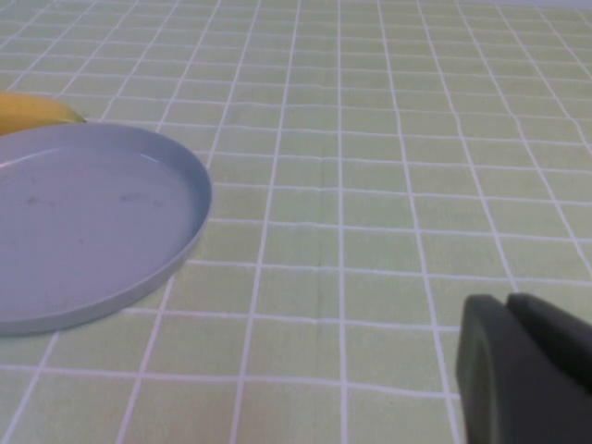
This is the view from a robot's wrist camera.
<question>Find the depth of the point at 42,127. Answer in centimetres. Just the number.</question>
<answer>41.3</answer>
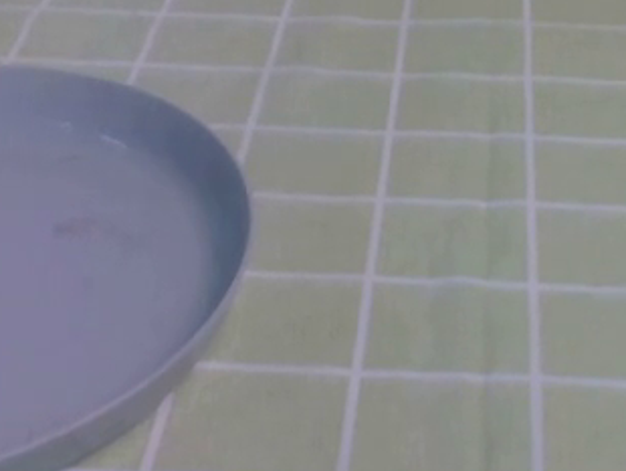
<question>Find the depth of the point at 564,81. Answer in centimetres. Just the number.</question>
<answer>48.5</answer>
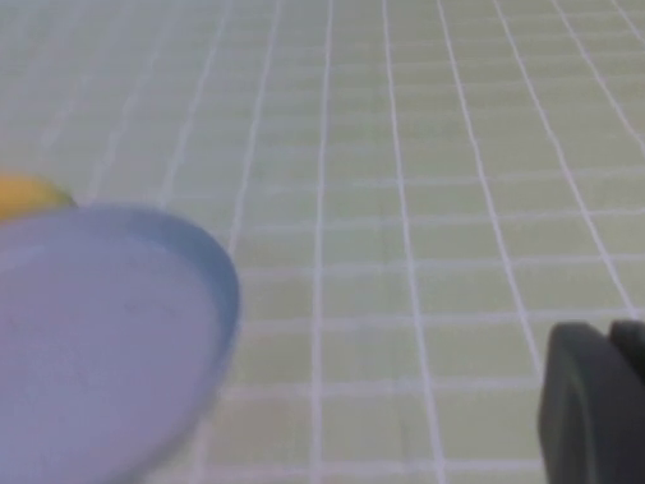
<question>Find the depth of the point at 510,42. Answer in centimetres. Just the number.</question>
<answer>68.0</answer>
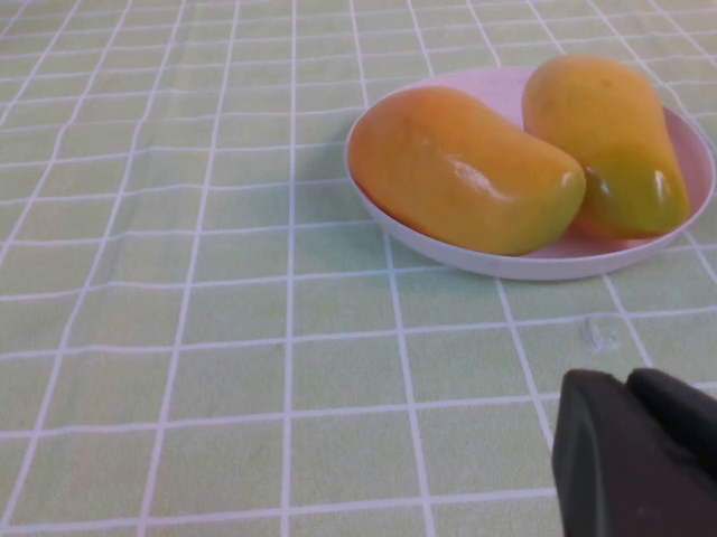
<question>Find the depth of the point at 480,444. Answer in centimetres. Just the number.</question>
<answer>24.7</answer>
